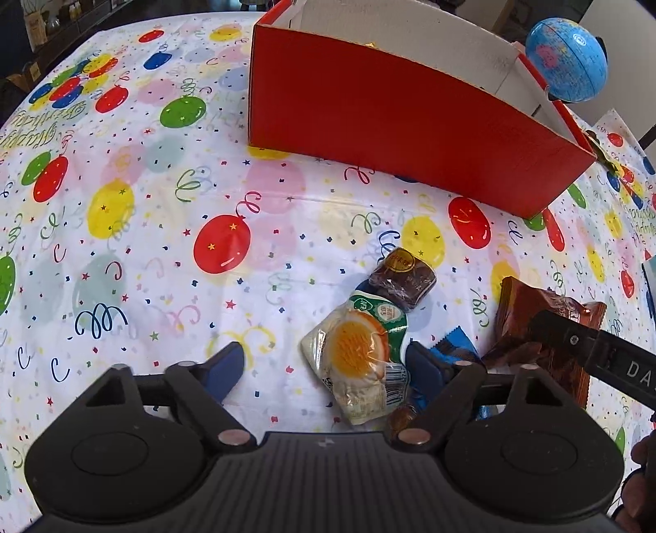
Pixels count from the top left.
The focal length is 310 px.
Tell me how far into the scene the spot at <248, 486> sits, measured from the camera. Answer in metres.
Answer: Around 0.044 m.
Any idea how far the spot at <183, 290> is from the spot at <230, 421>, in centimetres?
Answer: Around 12.8 cm.
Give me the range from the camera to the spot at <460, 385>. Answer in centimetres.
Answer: Around 8.2 cm.
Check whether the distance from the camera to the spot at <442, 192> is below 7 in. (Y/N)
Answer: N.
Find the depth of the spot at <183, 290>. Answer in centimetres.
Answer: Around 17.5 cm.
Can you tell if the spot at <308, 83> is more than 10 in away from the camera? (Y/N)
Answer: N.
